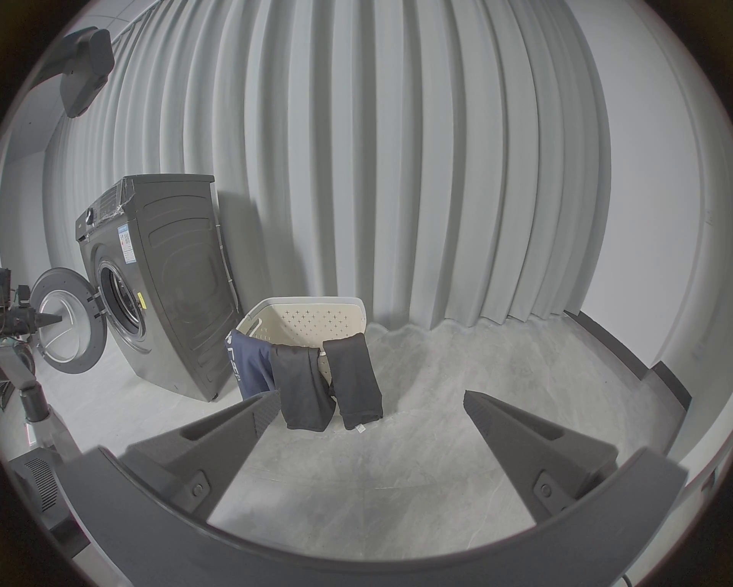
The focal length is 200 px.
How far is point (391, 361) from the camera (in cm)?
90.4
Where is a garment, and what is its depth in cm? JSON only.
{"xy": [248, 353], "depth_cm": 45.8}
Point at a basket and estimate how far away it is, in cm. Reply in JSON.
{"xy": [278, 321], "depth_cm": 73.5}
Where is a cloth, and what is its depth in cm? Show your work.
Pixel: (357, 392)
Endpoints: (332, 386), (374, 374)
Span in the image = sqrt((374 - 332)^2 + (386 - 374)^2) = 44 px
Real span ≈ 11.6 cm
Distance from the camera = focal length * real span / span in the image = 200 * 11.6 / 44 = 52.7 cm
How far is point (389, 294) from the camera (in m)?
1.014
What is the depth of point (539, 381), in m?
0.695
